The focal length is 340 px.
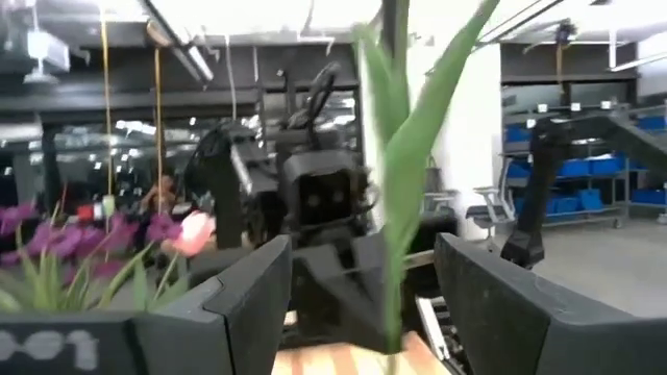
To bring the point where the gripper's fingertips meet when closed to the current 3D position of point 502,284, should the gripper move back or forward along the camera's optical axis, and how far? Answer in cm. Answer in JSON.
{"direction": "back", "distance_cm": 3.9}

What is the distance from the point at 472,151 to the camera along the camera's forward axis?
421.1 cm

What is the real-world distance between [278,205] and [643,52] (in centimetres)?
677.4

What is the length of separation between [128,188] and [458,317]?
4.975 meters

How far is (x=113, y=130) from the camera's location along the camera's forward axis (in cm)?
426.4

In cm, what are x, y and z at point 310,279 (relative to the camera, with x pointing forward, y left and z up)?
(20.1, 1.5, -5.3)

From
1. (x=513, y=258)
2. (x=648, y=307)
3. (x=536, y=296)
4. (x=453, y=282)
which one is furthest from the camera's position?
(x=648, y=307)

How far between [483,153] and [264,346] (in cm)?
454.6

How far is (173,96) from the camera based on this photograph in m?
4.416

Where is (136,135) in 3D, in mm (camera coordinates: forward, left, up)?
(4320, 2576, 707)

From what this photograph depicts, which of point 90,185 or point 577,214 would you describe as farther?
point 577,214

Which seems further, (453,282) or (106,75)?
(106,75)

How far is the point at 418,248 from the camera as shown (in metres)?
0.247

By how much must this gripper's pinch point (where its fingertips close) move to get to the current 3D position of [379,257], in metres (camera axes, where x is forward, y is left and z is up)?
(0.100, -0.017, -0.023)

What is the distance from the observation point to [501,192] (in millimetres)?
3891

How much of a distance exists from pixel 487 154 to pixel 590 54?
8.750 feet

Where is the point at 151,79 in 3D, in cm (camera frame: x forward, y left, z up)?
(435.1, 239.4, 144.4)

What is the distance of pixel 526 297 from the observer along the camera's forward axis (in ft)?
0.212

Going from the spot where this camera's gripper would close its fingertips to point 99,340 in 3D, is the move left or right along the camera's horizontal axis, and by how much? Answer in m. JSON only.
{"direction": "left", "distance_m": 0.035}

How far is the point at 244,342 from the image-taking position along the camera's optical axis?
0.213 feet

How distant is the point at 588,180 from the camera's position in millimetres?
4776

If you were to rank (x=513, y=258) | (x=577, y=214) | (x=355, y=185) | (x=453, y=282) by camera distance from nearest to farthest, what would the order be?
(x=453, y=282), (x=355, y=185), (x=513, y=258), (x=577, y=214)

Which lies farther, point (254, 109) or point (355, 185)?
point (254, 109)

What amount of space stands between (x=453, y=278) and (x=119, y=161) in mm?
5042

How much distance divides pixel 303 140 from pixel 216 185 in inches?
12.33

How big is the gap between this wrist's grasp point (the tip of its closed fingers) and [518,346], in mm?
52

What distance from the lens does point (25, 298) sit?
0.282 metres
